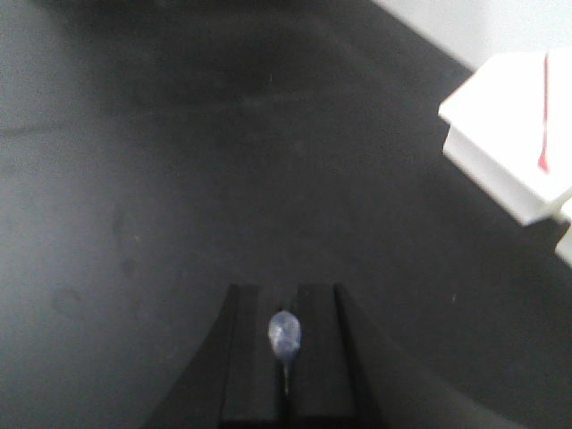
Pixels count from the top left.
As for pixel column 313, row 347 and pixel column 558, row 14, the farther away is pixel column 558, row 14.
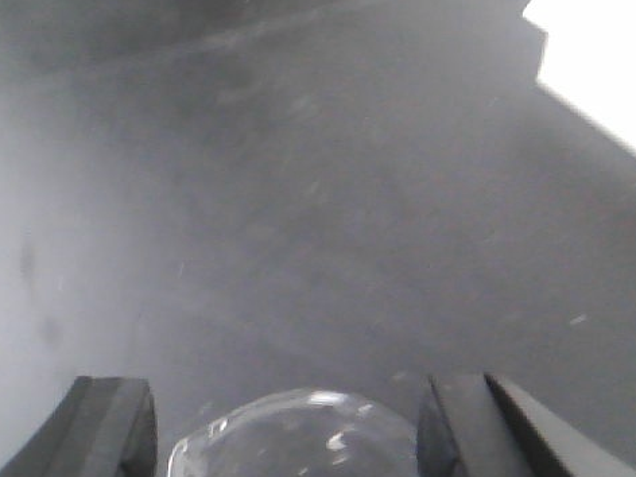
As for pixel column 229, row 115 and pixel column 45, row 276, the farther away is pixel column 229, row 115.
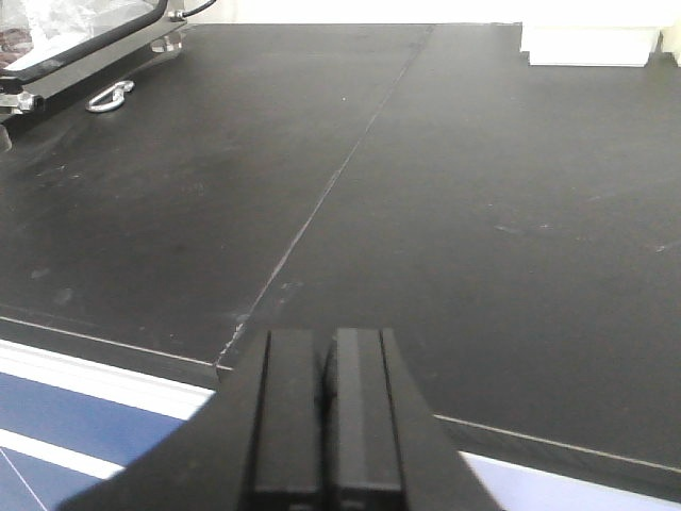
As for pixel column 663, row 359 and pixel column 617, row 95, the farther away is pixel column 617, row 95.
